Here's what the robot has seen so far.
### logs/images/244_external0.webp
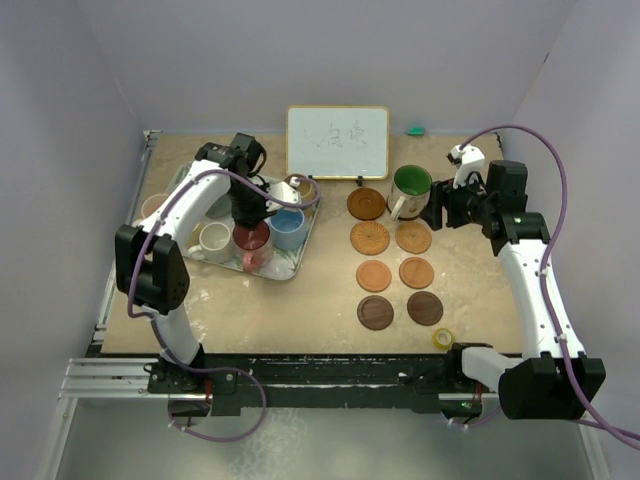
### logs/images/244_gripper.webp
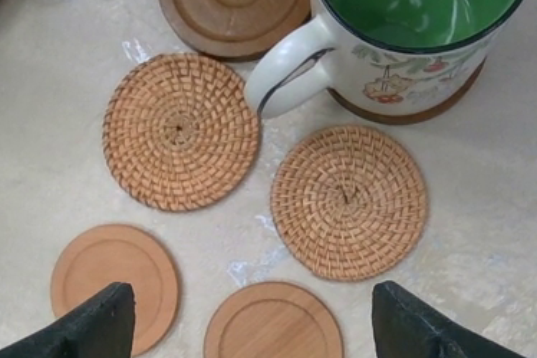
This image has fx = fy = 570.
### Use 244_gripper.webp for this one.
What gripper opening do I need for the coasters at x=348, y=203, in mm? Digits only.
97

